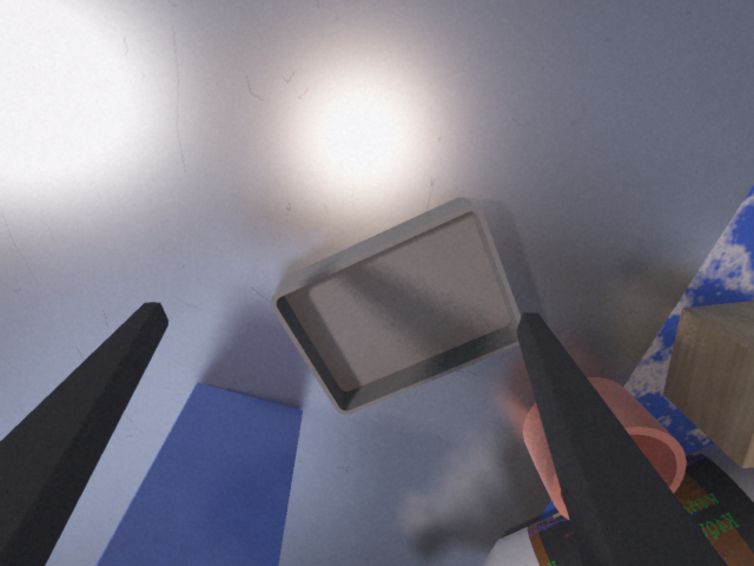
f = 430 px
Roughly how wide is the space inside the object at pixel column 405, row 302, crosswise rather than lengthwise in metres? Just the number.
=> 0.058
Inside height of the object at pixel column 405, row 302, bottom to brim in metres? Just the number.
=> 0.013
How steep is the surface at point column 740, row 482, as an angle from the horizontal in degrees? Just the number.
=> 83
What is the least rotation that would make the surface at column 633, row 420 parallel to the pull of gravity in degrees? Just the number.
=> 0
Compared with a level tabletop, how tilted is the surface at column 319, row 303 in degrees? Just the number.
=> 0
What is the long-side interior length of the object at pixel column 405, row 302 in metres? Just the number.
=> 0.080
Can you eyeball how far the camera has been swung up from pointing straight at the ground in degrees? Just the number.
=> 23
